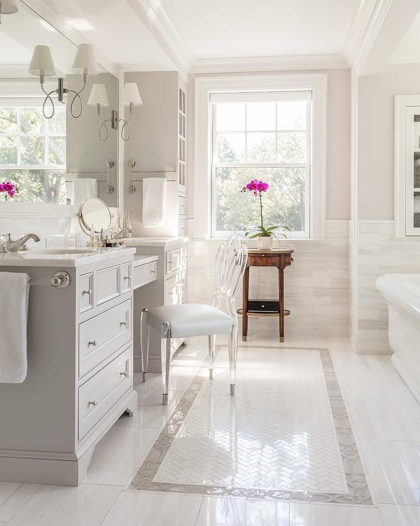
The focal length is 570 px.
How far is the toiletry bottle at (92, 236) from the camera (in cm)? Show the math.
Edge pixels: (92, 225), (92, 248)
True span ~ 13.9 cm
Span in the image = 248 - 225 = 23 px
Depth = focal length * true span / span in the image = 570 * 13.9 / 23 = 344.5 cm
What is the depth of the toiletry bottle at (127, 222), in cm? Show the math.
Edge pixels: (125, 212), (128, 237)
True span ~ 21.9 cm
Span in the image = sqrt((128 - 125)**2 + (237 - 212)**2) = 25 px
Depth = focal length * true span / span in the image = 570 * 21.9 / 25 = 499.3 cm
